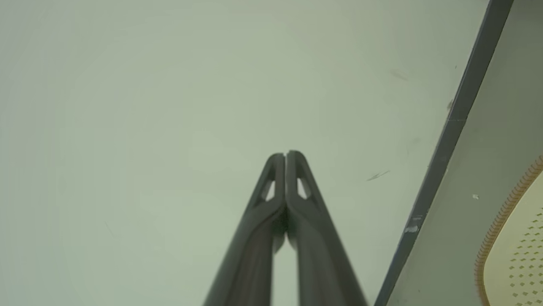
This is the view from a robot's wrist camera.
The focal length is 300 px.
Along the camera's viewing axis, the point at (485, 29) is 532 mm out.
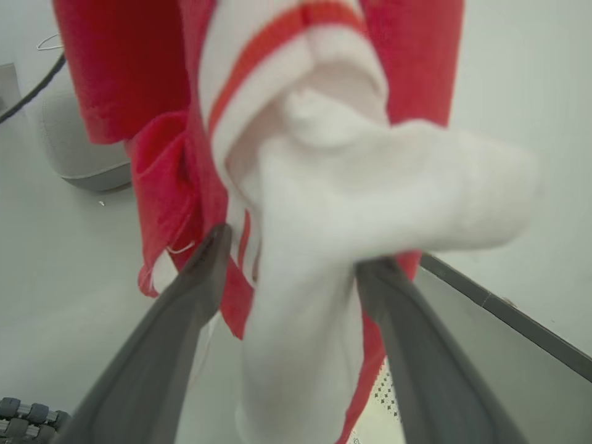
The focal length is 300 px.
Along the camera's viewing axis, the point at (97, 316) is 478 mm out.
